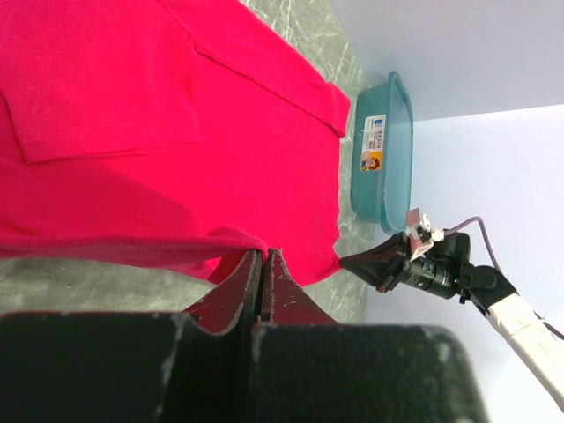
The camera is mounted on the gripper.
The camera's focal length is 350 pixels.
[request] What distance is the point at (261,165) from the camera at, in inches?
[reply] 18.8 inches
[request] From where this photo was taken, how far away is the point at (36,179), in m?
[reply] 0.245 metres
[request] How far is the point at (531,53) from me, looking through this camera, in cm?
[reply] 68.9 centimetres
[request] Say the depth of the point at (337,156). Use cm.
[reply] 69.8 centimetres
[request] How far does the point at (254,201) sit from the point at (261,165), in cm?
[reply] 5.3 centimetres
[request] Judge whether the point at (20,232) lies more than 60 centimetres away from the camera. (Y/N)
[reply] N
